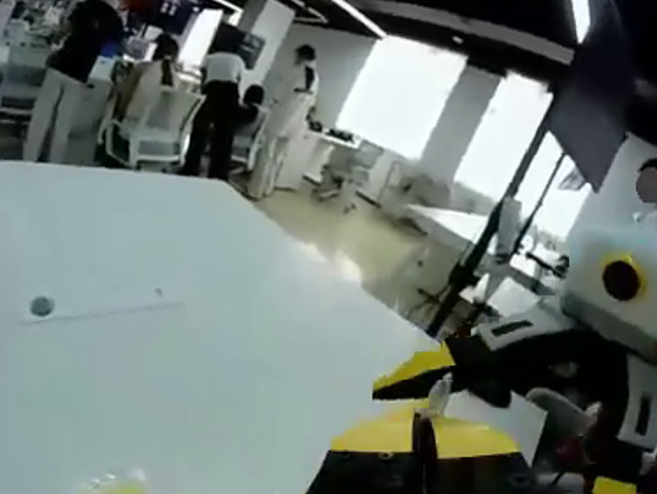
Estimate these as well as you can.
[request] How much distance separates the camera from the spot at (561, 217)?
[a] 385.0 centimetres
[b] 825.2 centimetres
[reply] [a] 385.0 centimetres
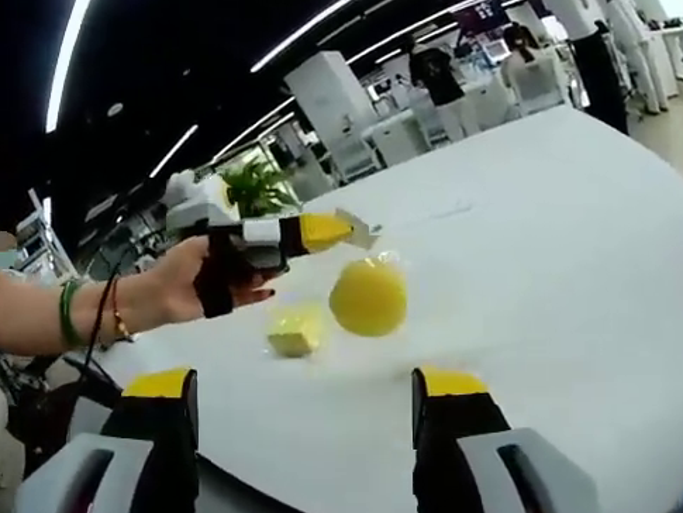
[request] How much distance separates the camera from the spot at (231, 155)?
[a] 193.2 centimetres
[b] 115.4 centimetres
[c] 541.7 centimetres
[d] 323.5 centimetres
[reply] [c] 541.7 centimetres
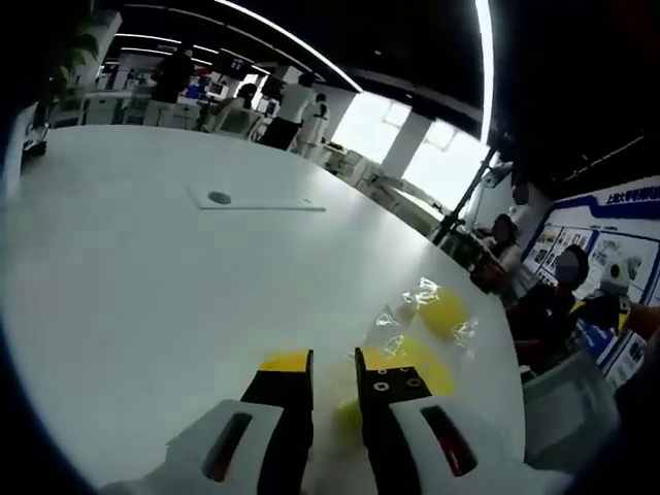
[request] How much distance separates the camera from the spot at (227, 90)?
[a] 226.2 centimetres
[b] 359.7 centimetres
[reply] [a] 226.2 centimetres
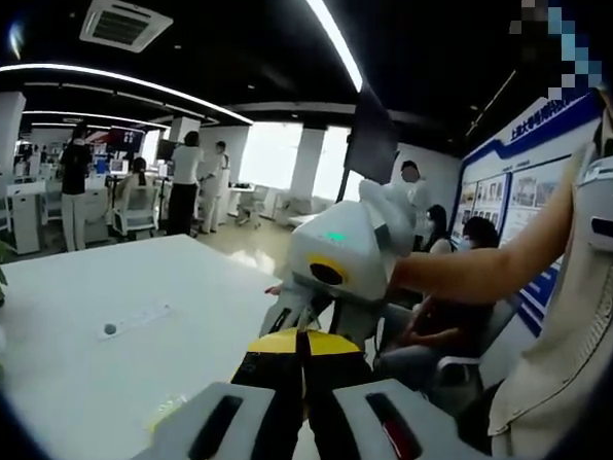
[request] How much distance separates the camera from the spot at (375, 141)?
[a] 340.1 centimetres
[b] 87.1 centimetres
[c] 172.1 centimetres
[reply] [b] 87.1 centimetres
